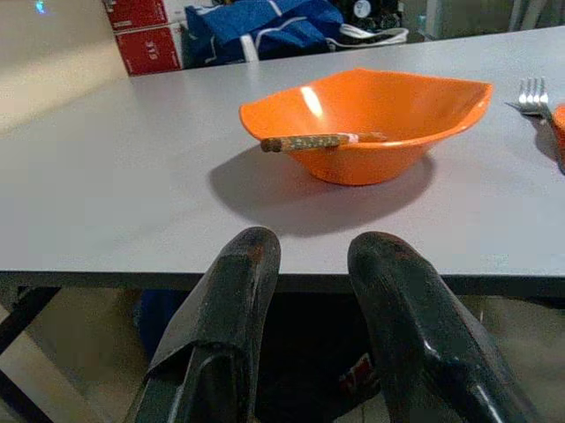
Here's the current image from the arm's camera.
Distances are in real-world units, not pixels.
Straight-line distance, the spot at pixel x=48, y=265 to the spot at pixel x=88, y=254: 3 centimetres.
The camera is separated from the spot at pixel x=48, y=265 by 26 centimetres.
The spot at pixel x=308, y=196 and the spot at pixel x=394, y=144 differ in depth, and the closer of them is the spot at pixel x=394, y=144.
